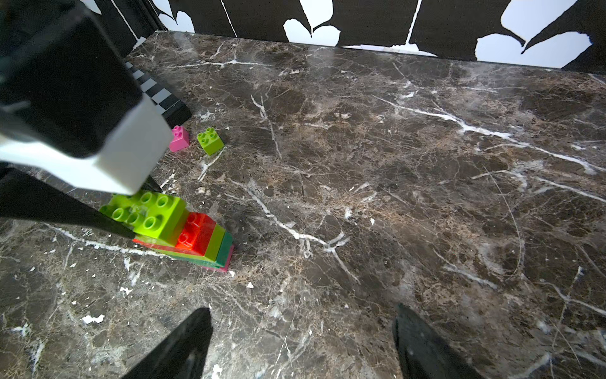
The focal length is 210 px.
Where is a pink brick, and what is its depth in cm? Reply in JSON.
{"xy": [180, 142], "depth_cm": 36.9}
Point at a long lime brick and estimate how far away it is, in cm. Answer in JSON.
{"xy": [211, 253], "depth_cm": 20.2}
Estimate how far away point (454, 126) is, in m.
0.307
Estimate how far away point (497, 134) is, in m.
0.290
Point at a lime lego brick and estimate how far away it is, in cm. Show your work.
Position in the image: (209, 140)
Edge pixels: (203, 132), (216, 151)
Size in pixels = √((216 − 203)² + (151 − 132)²) = 23 px
True size ≈ 3.7 cm
Depth = focal length × true size ÷ size in pixels = 210 × 3.7 ÷ 23 = 33.8 cm
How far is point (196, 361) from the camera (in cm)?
8.3
